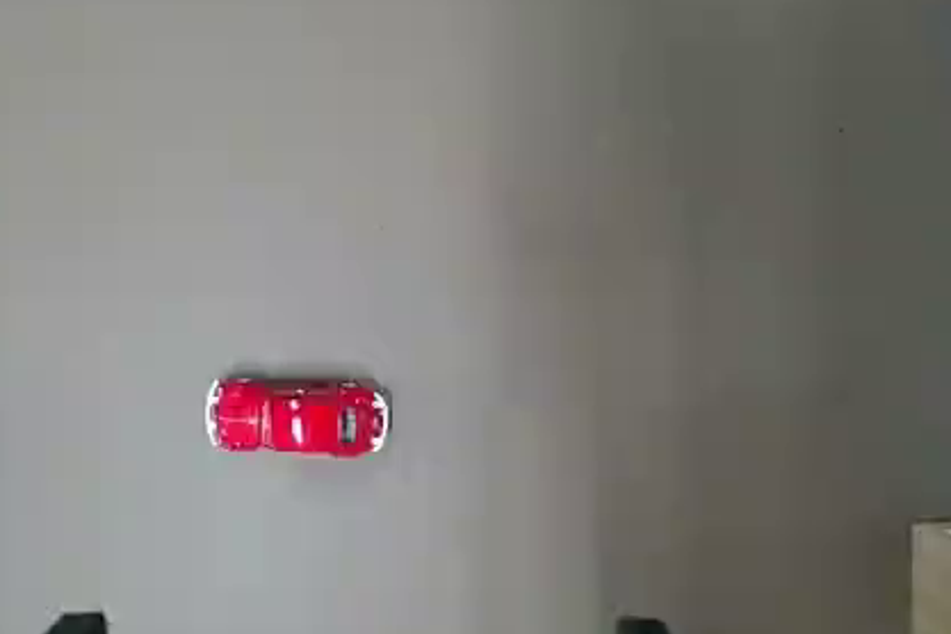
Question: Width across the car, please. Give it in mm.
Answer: 52

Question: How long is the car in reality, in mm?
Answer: 119

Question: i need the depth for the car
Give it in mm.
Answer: 560

